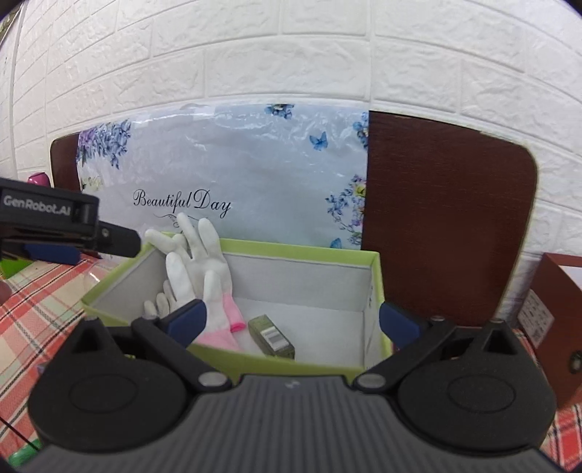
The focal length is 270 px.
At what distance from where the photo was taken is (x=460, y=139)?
22.3cm

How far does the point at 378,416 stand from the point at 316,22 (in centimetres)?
33.0

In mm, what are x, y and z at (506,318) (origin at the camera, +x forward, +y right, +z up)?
(288, 311, -119)

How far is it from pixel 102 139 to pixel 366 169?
39.5 centimetres

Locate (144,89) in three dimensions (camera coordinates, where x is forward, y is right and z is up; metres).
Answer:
(0.308, -0.217, 0.215)

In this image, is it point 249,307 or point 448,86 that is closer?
point 448,86

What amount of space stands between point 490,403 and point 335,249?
25.4cm

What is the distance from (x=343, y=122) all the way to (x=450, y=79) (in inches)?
5.30

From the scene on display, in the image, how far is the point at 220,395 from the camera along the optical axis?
0.050m

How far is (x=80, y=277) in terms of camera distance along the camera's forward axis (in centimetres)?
37.1

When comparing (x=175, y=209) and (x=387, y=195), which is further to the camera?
(x=175, y=209)

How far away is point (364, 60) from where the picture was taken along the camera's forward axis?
0.776 feet

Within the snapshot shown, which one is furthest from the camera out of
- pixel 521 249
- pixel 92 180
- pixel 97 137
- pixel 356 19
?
pixel 92 180

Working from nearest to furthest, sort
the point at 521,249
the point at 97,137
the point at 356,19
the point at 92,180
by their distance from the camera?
1. the point at 356,19
2. the point at 521,249
3. the point at 97,137
4. the point at 92,180

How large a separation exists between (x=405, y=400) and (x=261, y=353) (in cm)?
24.2

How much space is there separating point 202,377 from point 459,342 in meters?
0.080

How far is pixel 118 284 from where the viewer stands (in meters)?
0.248

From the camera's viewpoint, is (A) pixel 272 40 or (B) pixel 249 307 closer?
(A) pixel 272 40

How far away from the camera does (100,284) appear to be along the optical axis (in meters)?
0.224

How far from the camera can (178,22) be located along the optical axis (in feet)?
0.842

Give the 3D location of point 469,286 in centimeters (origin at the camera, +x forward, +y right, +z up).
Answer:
(27.5, 21.6, -6.1)

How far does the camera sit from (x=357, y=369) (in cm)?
15.4

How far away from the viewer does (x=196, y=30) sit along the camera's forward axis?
0.258 meters
